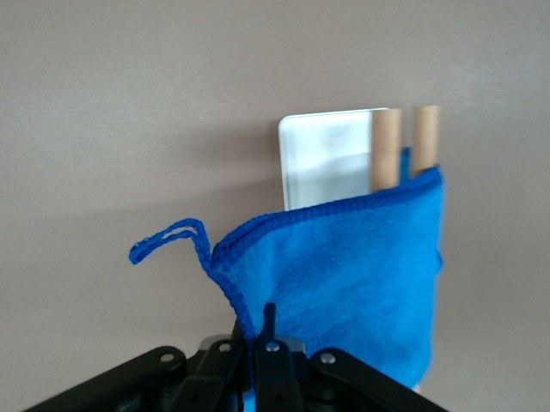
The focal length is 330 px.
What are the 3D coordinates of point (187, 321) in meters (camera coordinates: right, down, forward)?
(-0.089, 0.111, 0.329)

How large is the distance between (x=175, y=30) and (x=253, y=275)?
230 mm

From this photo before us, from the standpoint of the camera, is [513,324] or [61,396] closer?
[61,396]

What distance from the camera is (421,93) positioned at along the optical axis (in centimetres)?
31.5

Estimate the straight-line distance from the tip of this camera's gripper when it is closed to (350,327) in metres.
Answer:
0.050

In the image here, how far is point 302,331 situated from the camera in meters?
0.168

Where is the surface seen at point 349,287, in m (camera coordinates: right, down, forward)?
(0.038, 0.041, 0.175)

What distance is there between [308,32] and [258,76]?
5.9 cm

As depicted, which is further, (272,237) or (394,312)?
(394,312)

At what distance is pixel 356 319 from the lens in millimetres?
175

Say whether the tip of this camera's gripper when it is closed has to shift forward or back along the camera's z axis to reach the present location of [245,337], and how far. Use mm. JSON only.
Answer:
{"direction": "back", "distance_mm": 35}

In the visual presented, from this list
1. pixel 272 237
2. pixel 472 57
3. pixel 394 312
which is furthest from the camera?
pixel 472 57

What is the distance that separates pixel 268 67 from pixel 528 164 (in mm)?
289

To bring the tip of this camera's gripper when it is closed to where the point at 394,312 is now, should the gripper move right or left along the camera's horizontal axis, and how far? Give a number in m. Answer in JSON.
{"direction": "right", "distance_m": 0.075}

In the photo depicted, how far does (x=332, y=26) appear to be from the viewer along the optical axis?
29.1 centimetres

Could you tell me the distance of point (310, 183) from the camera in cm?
30.6

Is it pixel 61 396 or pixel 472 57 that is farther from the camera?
pixel 472 57

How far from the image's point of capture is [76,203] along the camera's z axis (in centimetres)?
29.0

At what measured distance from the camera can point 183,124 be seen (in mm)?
290

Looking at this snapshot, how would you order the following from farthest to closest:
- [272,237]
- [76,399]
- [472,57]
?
[472,57]
[272,237]
[76,399]

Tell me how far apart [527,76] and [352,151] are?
0.641ft

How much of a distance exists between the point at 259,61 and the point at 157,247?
0.191 m

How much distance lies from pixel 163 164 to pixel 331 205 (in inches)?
7.25

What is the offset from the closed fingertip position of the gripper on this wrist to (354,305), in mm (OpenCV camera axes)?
(51, -12, 12)

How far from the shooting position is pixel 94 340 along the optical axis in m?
0.319

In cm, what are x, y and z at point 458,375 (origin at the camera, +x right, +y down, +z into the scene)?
(21.6, 19.8, 39.4)

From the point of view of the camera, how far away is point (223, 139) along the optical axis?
297mm
